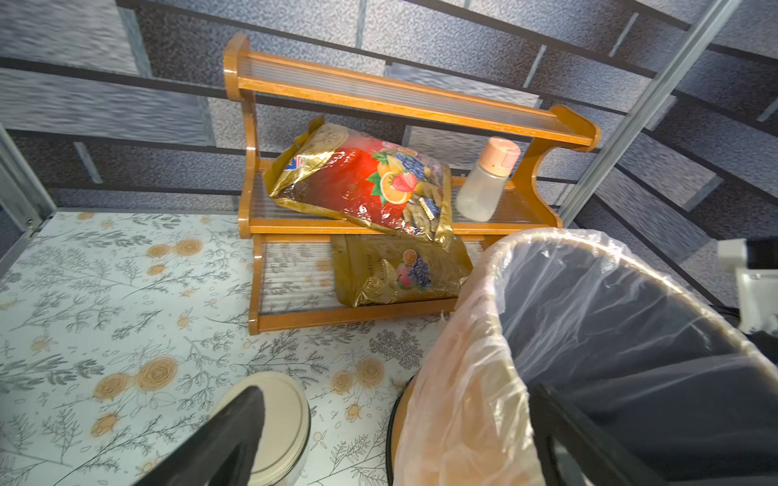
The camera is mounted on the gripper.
Operator: Judging from the image, how far is the lid at column 501, row 152 from the rack at column 255, row 71?
Robot: around 30.7 cm
Operator: Which is closer to the camera if you compare the rack and the lid at column 501, row 152?
Robot: the rack
Operator: Would you mind estimating how wide the lid at column 501, row 152 is?
Robot: around 4.7 cm
